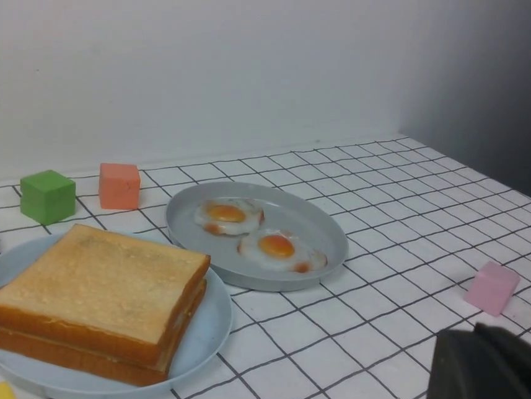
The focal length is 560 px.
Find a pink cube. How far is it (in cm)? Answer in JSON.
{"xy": [492, 289], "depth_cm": 53.3}
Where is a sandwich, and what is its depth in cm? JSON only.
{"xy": [102, 286], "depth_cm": 38.5}
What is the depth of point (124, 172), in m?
0.565
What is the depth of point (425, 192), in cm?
78.6
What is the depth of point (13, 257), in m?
0.435
